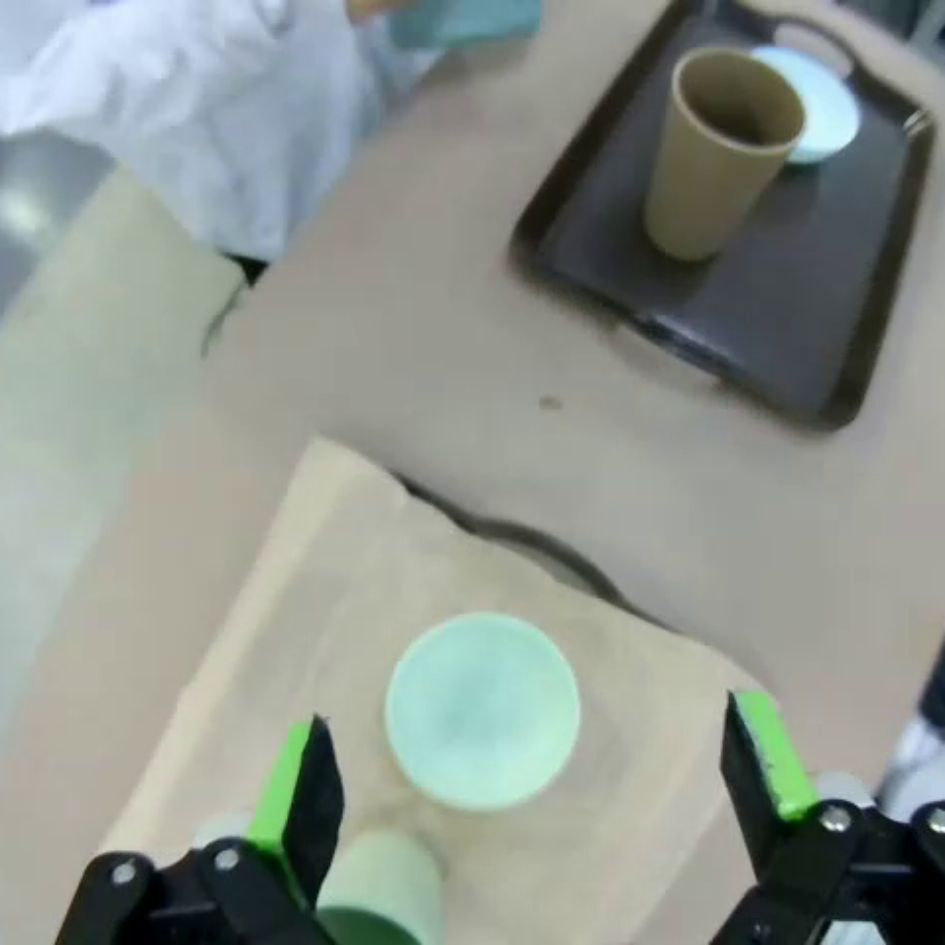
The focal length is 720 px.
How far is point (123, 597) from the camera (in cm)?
47.2
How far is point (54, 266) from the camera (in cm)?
154.1
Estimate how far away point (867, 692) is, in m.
0.457
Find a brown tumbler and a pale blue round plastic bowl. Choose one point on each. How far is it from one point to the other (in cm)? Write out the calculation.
Brown tumbler: pixel (737, 117), depth: about 42.7 cm
Pale blue round plastic bowl: pixel (483, 703), depth: about 40.8 cm
Offset across the image: about 42.1 cm
Depth offset = 42.7 - 40.8 = 1.9 cm
Distance = sqrt(offset across the image^2 + depth offset^2) = sqrt(42.1^2 + 1.9^2) = 42.1 cm
